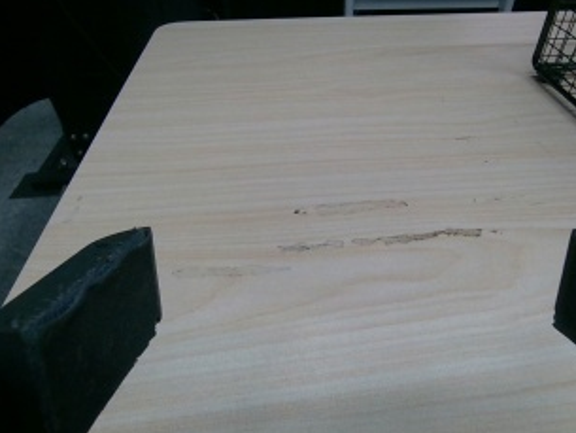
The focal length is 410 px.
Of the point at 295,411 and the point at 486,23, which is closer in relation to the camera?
the point at 295,411

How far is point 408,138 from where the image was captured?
266 millimetres

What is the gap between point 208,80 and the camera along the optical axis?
354 mm

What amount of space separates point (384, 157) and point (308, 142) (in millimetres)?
51

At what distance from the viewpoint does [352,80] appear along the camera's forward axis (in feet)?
1.11

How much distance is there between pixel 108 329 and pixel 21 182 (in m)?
1.70

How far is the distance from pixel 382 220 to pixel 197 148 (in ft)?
0.44

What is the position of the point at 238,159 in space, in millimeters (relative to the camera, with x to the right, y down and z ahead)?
(-30, -35, 259)

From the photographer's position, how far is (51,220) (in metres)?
0.23

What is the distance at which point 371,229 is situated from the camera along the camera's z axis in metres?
0.20

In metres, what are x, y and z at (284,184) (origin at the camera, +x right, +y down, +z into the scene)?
(-0.001, -0.018, 0.236)

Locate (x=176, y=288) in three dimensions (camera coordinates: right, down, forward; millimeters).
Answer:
(-48, 31, 183)

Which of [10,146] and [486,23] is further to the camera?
[10,146]

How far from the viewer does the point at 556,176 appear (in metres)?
0.23

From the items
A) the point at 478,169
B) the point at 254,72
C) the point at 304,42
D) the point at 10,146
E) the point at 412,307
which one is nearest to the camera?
the point at 412,307

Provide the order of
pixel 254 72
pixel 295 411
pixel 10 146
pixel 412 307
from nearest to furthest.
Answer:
pixel 295 411, pixel 412 307, pixel 254 72, pixel 10 146

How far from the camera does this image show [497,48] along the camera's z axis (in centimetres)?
37.9

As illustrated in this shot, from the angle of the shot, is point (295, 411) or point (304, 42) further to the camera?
point (304, 42)

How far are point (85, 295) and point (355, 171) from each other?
0.20 m

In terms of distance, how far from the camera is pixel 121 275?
0.07 meters

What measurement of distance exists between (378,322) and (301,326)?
0.03 m

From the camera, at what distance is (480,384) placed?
0.452 ft

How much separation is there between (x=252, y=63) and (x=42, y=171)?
1.41 metres
